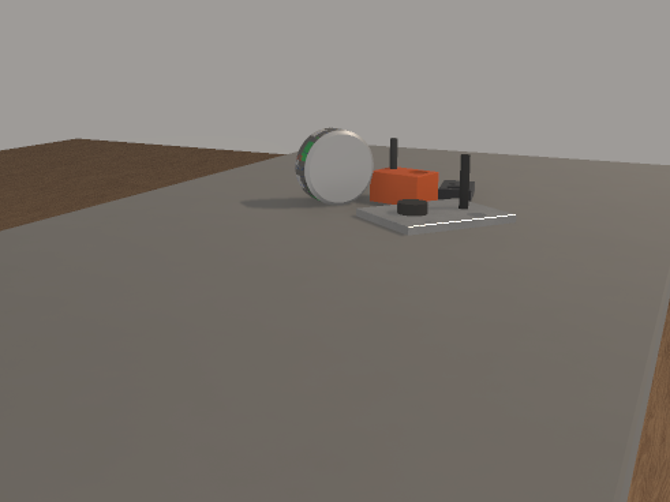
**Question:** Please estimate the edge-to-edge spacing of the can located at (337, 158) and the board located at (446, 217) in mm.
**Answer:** 50 mm

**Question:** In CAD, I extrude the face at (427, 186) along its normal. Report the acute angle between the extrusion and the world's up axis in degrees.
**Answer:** 90°

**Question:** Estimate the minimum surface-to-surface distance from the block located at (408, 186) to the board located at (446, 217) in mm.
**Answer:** 7 mm

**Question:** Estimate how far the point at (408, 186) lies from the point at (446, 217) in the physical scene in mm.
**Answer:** 98 mm

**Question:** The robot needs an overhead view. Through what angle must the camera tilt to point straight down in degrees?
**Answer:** 75°

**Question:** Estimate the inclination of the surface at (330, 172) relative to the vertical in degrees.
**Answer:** 0°

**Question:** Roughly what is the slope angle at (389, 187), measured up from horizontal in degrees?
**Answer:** 90°

